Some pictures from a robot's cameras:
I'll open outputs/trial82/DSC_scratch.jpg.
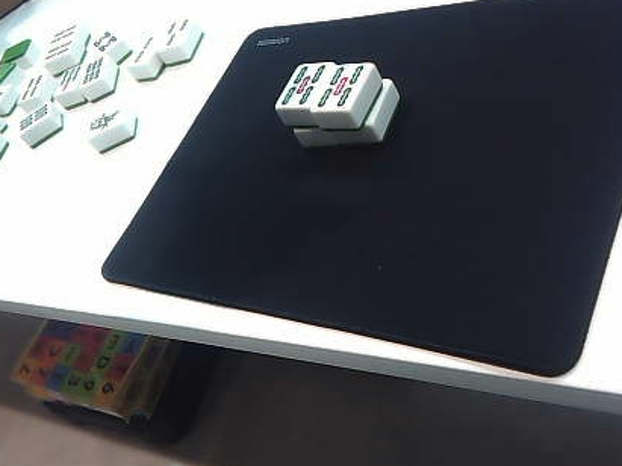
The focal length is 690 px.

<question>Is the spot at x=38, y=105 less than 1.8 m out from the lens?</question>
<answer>Yes.</answer>
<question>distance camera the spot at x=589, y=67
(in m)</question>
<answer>Approximately 0.443 m.</answer>
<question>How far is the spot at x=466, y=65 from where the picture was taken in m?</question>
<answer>The spot at x=466, y=65 sits about 0.494 m away.</answer>
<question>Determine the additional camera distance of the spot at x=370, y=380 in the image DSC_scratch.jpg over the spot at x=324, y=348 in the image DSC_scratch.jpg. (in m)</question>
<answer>I'd say 0.950 m.</answer>
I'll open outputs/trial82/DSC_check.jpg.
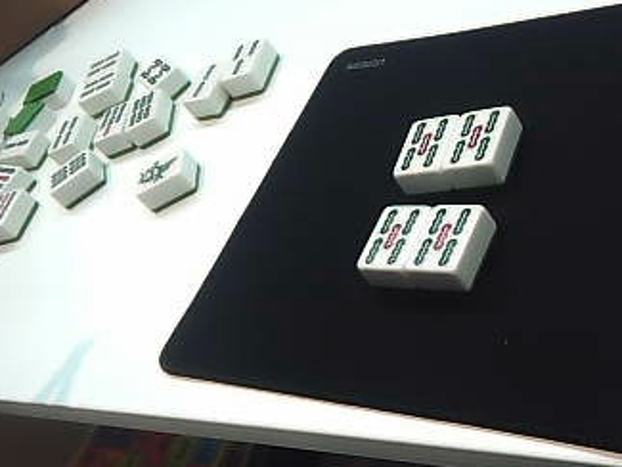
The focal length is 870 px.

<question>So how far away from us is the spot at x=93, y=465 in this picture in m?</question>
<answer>I'd say 1.583 m.</answer>
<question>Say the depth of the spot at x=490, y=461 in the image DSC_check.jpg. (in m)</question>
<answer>Roughly 0.390 m.</answer>
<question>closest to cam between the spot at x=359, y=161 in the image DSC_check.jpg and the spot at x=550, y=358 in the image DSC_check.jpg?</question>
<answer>the spot at x=550, y=358 in the image DSC_check.jpg</answer>
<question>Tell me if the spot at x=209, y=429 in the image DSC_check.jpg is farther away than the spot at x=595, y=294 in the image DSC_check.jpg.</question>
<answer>Yes.</answer>
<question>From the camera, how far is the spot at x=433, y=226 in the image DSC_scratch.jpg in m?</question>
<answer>Looks like 0.421 m.</answer>
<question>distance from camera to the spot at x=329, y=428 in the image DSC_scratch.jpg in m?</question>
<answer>It's about 1.330 m away.</answer>
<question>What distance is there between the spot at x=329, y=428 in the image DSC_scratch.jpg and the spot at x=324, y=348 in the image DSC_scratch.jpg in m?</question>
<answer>Somewhere around 0.972 m.</answer>
